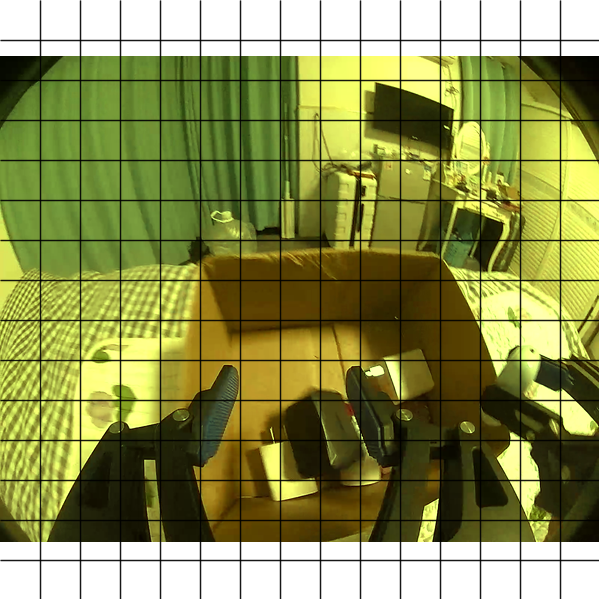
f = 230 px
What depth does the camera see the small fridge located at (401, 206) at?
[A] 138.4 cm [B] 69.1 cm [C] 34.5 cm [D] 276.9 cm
[A]

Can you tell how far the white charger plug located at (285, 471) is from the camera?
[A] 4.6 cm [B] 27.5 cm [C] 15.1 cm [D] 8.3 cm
[C]

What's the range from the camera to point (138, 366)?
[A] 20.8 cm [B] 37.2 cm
[A]

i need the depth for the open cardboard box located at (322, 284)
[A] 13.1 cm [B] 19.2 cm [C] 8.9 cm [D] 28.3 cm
[B]

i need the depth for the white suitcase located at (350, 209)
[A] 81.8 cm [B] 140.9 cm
[B]

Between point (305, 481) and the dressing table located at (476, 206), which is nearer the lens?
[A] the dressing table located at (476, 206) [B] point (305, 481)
[B]

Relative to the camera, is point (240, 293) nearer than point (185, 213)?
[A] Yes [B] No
[A]

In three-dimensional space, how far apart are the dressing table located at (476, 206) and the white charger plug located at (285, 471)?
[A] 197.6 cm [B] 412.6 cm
[A]

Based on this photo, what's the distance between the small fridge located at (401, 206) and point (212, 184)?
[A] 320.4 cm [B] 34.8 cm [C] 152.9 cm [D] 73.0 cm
[C]

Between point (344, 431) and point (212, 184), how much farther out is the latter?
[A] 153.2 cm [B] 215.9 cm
[A]

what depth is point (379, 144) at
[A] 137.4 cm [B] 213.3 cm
[A]

